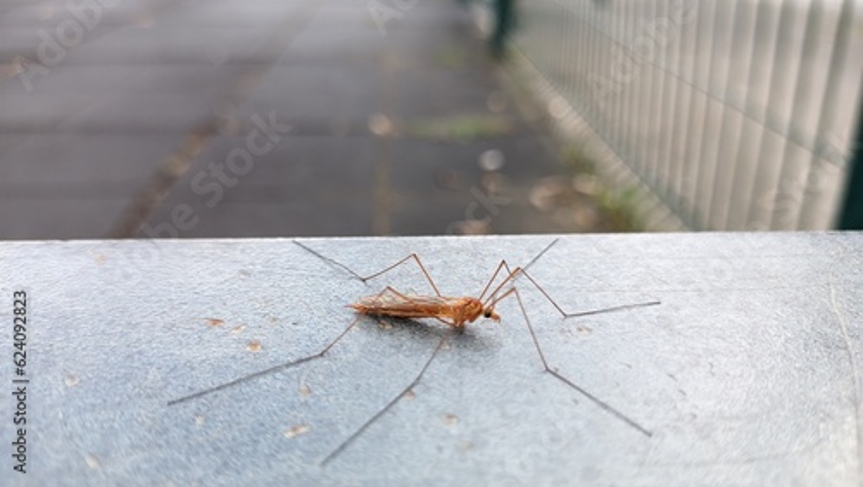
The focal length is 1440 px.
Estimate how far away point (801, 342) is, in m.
0.166
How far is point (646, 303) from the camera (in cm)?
17.5
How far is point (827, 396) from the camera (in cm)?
15.5
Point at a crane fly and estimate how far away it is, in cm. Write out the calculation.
Location: (444, 315)
Edges: (168, 404), (658, 301)
Span in pixels = sqrt((658 - 168)**2 + (404 - 301)**2) = 501 px
Real span ~ 6.2 cm
Depth = focal length * real span / span in pixels = 1440 * 6.2 / 501 = 17.8 cm
